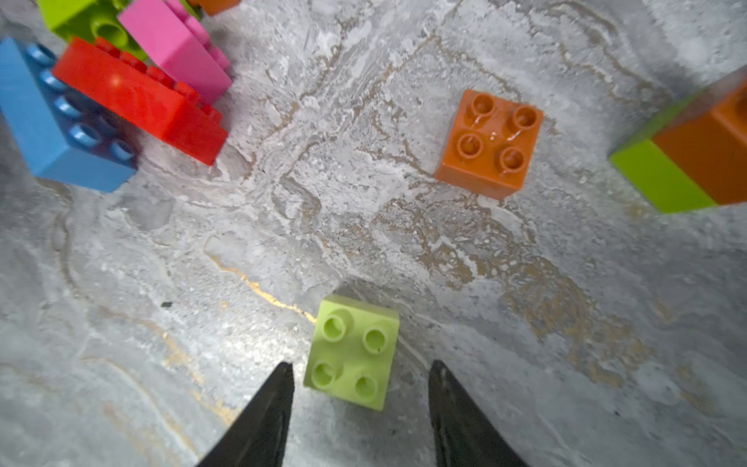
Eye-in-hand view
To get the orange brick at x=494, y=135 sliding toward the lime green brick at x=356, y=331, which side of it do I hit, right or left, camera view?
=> Right
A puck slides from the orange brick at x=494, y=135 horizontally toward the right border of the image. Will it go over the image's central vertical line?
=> No
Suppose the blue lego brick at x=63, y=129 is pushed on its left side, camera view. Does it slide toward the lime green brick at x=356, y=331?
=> Yes
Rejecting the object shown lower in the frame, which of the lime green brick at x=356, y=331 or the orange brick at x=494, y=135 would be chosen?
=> The orange brick
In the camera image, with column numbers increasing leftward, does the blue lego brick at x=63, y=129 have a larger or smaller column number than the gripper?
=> Larger
